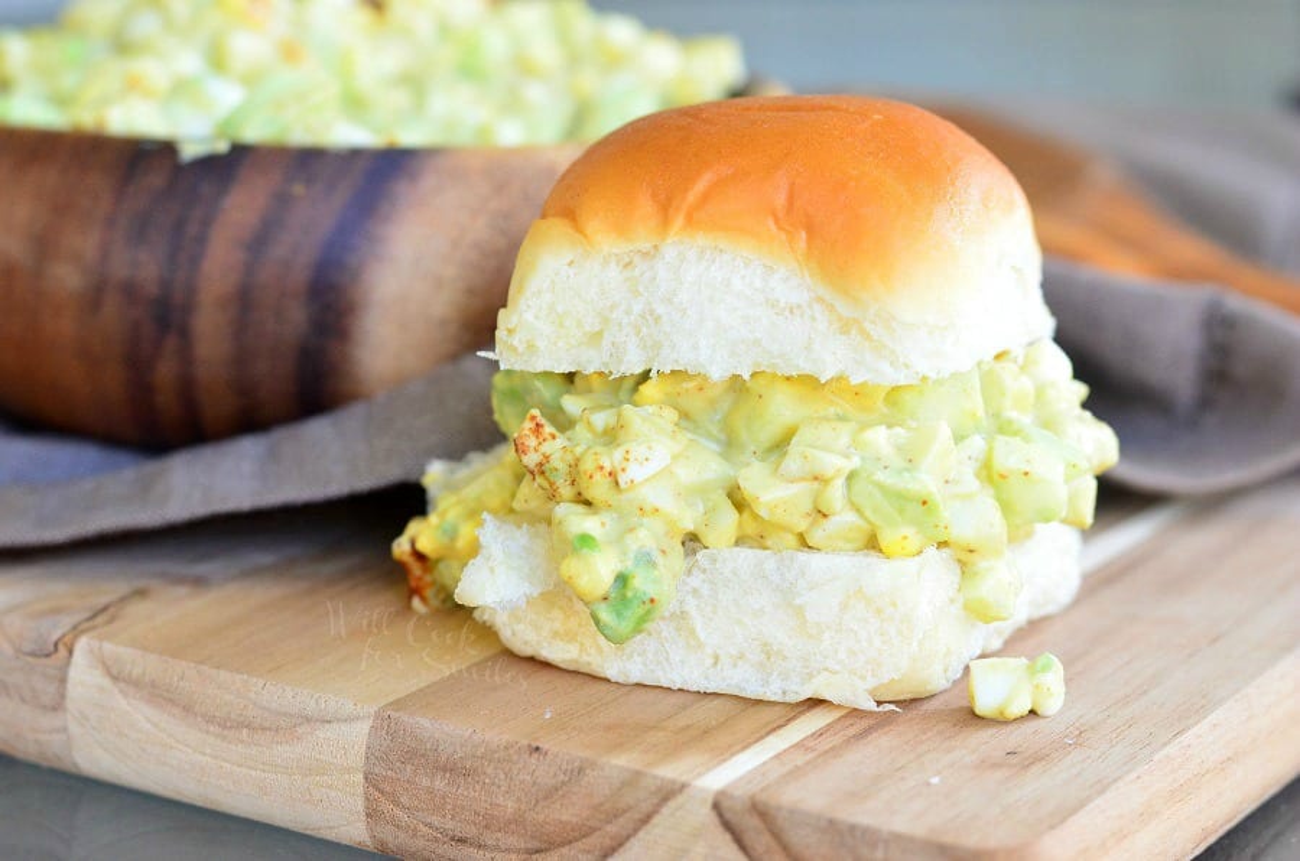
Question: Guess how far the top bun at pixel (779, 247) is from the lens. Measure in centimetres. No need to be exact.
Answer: 30 cm.

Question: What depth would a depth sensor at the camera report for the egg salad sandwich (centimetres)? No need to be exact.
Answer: 30 cm.

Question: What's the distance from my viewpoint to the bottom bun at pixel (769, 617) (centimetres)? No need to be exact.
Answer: 30 cm.

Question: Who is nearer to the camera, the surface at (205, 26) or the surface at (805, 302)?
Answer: The surface at (805, 302).

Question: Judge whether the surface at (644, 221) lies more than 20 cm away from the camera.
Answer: Yes.

